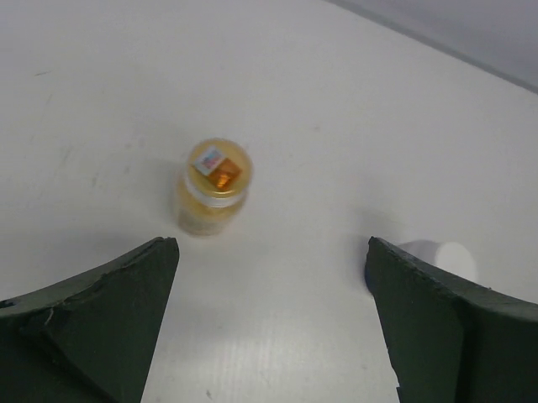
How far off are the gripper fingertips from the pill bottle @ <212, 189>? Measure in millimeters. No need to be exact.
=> approximately 56 mm
